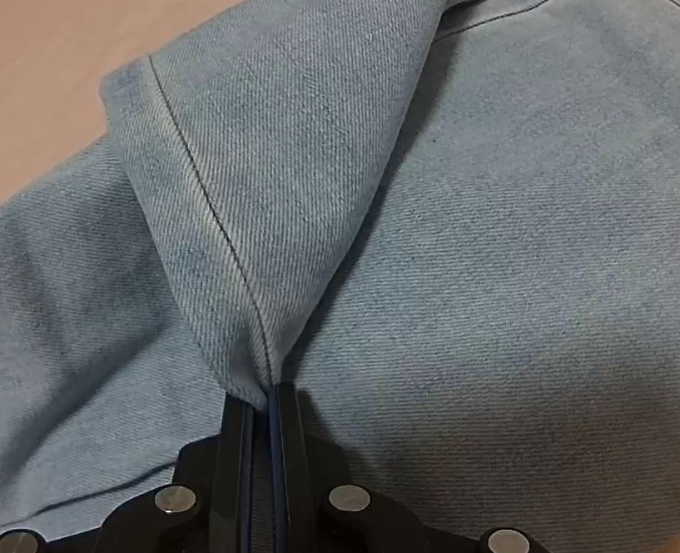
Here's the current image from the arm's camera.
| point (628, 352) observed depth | 10 cm |
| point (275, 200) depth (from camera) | 11 cm |
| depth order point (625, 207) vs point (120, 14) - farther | Point (120, 14) |
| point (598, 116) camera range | 13 cm |
